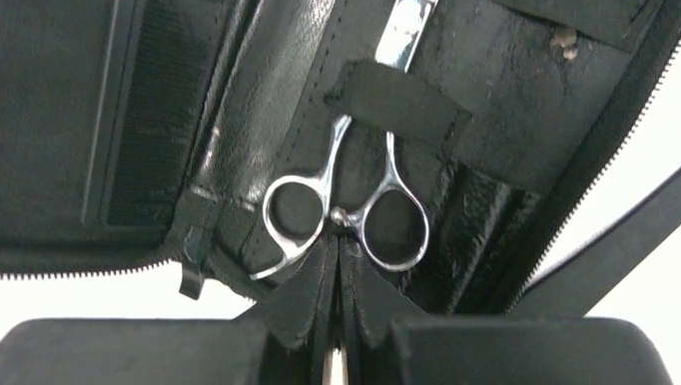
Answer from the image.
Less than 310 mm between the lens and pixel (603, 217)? yes
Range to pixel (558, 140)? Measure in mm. 132
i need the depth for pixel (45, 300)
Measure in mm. 186
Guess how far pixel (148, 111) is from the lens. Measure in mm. 136
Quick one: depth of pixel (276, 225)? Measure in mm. 152
